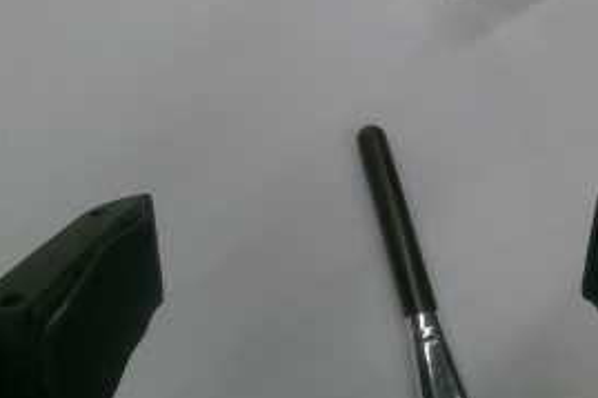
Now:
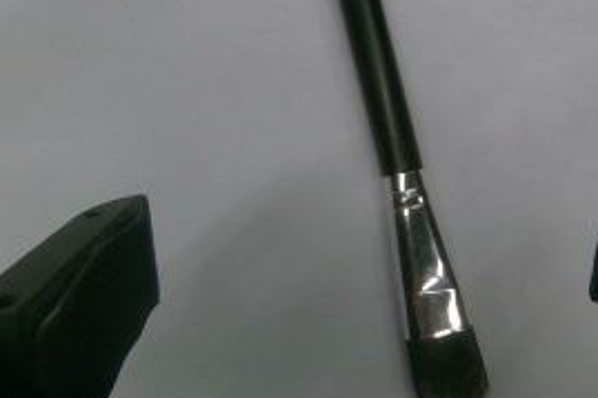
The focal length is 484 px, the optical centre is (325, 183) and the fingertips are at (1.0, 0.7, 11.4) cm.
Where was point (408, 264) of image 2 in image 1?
[429, 394]
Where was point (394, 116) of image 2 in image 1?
[412, 266]
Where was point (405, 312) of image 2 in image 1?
out of view
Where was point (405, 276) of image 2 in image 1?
out of view
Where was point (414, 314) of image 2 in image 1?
out of view
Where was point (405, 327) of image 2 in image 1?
out of view
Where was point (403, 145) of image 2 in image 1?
[420, 288]
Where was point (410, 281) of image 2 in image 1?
out of view
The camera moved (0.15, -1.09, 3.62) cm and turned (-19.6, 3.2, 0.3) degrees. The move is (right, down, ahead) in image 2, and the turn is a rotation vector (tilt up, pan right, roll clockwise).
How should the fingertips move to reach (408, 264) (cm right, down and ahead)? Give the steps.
In image 1: (429, 394)
Lens distortion: small
Without the rotation = (429, 394) rotated by (19.6, -3.2, -0.3) degrees = (394, 215)
Shift in y = 215 − 264 = -49 px
Pixels from centre = 215 − 183 = 32 px
Depth = (focal length × move down − pixels from centre × move ahead) ÷ shift = (484 × (-1.09) − 32 × 3.62) ÷ (-49) = (-527.56 − 115.84) ÷ (-49) = -643.4 ÷ (-49) = 13.1 cm
Right of the camera = (x − centre x) × depth ÷ focal length = (408 − 325) × 13.1 ÷ 484 = 2.2 cm
Down from the camera = (y − centre y) × depth ÷ focal length = (264 − 183) × 13.1 ÷ 484 = 2.2 cm
Offset = (right, down, depth) − fingertips = (2.2, 2.2, 13.1) − (1.0, 0.7, 11.4) = (1.2, 1.5, 1.7) cm
If I closed now, would that point be between the fingertips? no
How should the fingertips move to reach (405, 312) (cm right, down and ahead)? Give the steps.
In image 1: out of view, so can't triangulate
Estimated depth ≈ 13.4 cm
Right of the camera = (x − centre x) × depth ÷ focal length = (405 − 325) × 13.4 ÷ 484 = 2.2 cm
Down from the camera = (y − centre y) × depth ÷ focal length = (312 − 183) × 13.4 ÷ 484 = 3.6 cm
Offset = (right, down, depth) − fingertips = (2.2, 3.6, 13.4) − (1.0, 0.7, 11.4) = (1.2, 2.9, 2.0) cm
If I closed now, would that point be between the fingertips? no
